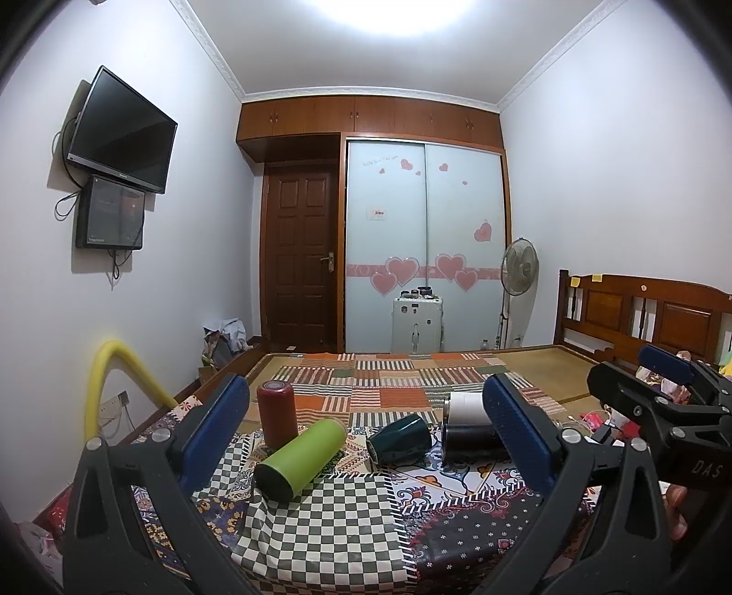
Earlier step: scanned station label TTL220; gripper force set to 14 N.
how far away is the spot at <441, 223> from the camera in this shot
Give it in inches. 91.3 inches
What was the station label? TTL220
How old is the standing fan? The photo can't show how old the fan is.
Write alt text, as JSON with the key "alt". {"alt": "Colourful cylindrical cups on patterned cloths in a bedroom, seen from a gripper camera"}
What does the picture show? A bedroom seen between gripper jaws, with several cylindrical cups on patterned cloths over a bed, and a wardrobe, door, fan and wall-mounted screen beyond.
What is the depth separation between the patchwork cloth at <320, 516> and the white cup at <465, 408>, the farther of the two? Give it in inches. 6.6 inches
